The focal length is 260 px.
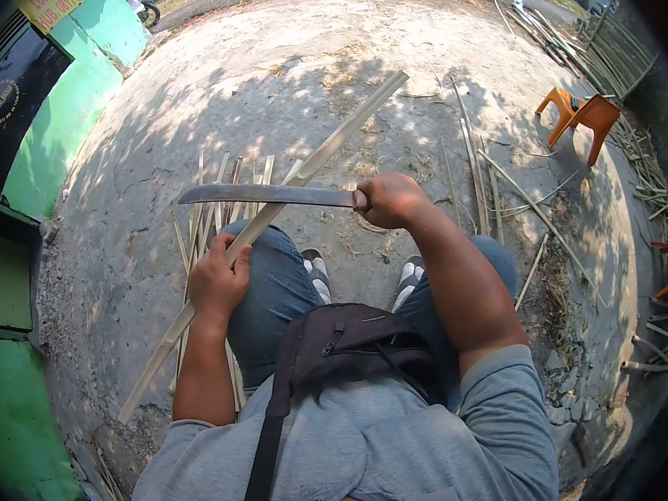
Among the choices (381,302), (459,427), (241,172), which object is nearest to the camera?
(459,427)

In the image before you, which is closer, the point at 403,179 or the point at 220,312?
the point at 220,312

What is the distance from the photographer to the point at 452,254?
0.309m

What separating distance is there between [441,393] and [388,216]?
29.2 centimetres

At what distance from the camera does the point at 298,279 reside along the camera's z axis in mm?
432

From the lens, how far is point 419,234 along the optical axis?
34.4cm

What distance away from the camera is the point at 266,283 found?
0.395 m

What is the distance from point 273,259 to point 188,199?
168 millimetres

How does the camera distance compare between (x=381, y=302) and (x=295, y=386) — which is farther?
(x=381, y=302)

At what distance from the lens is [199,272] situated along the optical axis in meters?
0.336

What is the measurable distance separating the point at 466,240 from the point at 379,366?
20.4cm

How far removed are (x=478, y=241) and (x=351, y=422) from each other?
332mm

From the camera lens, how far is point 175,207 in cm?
86.8

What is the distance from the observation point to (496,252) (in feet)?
1.160

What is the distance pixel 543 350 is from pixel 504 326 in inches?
29.30

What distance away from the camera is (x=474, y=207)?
80.5 cm

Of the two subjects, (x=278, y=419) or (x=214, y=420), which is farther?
(x=214, y=420)

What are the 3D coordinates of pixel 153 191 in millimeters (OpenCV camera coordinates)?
(-785, -264, 896)

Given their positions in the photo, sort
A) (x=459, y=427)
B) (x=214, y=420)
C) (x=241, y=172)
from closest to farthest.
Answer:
(x=459, y=427) < (x=214, y=420) < (x=241, y=172)

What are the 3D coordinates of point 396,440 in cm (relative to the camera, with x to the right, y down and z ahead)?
(6.6, 19.3, 20.4)

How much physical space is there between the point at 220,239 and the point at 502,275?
1.435 feet

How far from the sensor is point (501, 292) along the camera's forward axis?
0.284m

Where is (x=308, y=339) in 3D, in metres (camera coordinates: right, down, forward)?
(-0.032, 0.114, 0.313)
